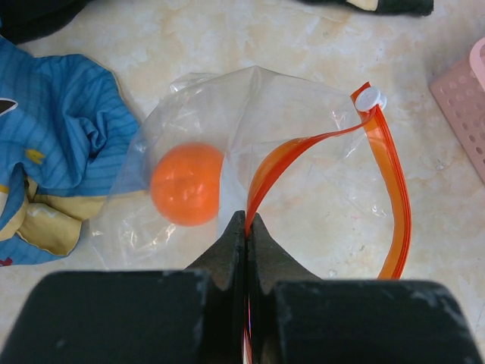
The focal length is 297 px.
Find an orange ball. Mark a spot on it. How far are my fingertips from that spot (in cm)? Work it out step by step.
Where the fingertips would meet: at (248, 220), depth ≈ 14.9 cm
Orange ball: at (186, 184), depth ≈ 28.3 cm
Forward = object depth − fingertip depth = 28.3 − 14.9 = 13.4 cm
Right of the fingertips ≈ -5.8 cm
Down from the fingertips ≈ -1.7 cm
Distance = √(forward² + right² + down²) = √(13.4² + (-5.8)² + (-1.7)²) = 14.7 cm
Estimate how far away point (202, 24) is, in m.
0.344
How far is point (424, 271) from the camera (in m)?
0.327
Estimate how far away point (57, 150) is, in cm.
29.8
